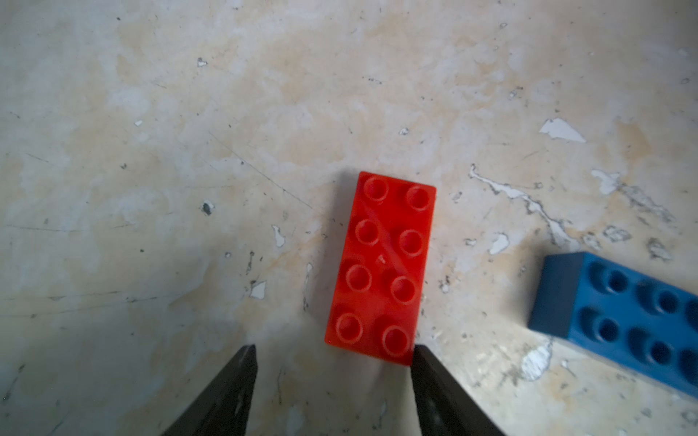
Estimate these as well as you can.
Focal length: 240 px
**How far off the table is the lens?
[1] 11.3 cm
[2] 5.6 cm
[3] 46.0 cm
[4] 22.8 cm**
1

